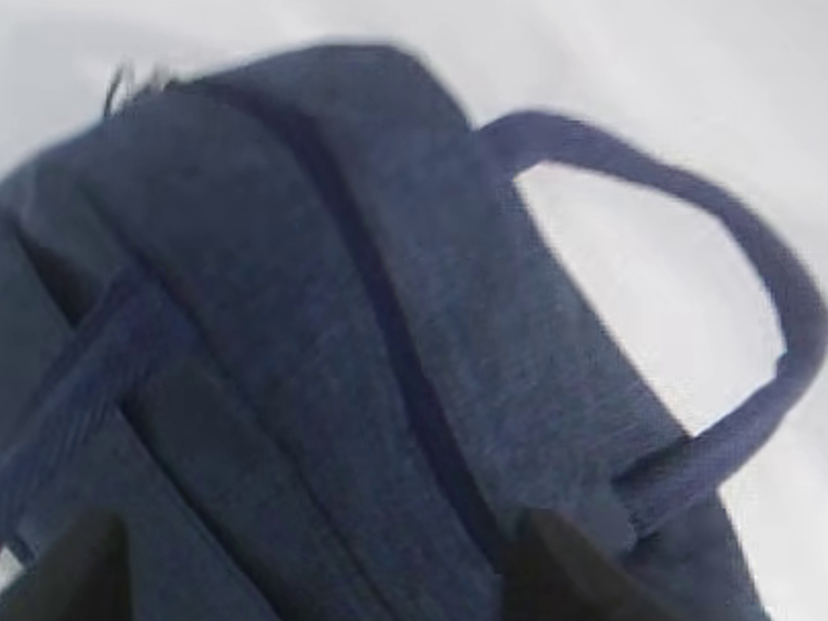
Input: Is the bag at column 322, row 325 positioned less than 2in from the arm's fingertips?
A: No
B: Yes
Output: A
